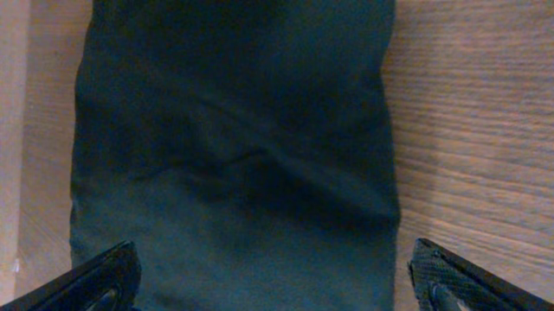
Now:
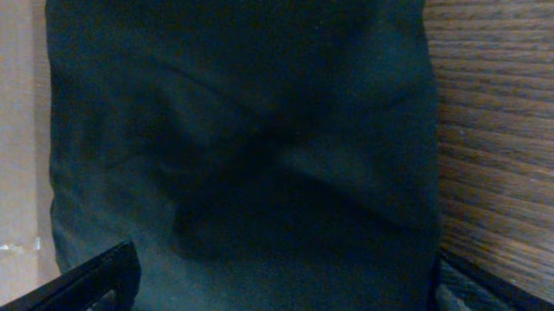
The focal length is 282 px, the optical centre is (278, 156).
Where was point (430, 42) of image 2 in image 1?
[385, 89]
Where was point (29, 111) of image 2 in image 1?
[19, 132]
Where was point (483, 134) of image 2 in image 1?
[421, 151]
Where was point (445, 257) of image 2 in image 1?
on the gripper
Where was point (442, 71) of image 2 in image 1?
[393, 109]
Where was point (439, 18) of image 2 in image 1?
[392, 73]
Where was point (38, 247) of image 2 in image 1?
[17, 269]
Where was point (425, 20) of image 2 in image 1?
[382, 74]
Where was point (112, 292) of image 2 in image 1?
on the gripper
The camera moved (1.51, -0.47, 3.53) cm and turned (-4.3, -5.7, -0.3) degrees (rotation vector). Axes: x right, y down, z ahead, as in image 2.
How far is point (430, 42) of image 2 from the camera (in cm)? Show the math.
Same point in image 1: (385, 89)
Lens distortion: small
With the camera's turn undone = (385, 89) rotated by (4.3, 5.7, 0.3) degrees = (422, 63)
Parallax in y = 63 - 42 = 21 px
Pixels from centre = 63 - 156 = -93 px
Depth = (focal length × move down - pixels from centre × move ahead) / parallax = (282 × (-0.47) - (-93) × 3.53) / 21 = (-132.54 - (-328.29)) / 21 = 195.75 / 21 = 9.3 cm
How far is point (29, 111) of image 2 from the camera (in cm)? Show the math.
Same point in image 1: (19, 132)
Lens distortion: small
With the camera's turn undone = (19, 132) rotated by (4.3, 5.7, 0.3) degrees = (65, 112)
Parallax in x = 65 - 29 = 36 px
Pixels from centre = 65 - 278 = -213 px
Depth = (focal length × move right - pixels from centre × move ahead) / parallax = (282 × 1.51 - (-213) × 3.53) / 36 = (425.82 - (-751.89)) / 36 = 1177.71 / 36 = 32.7 cm
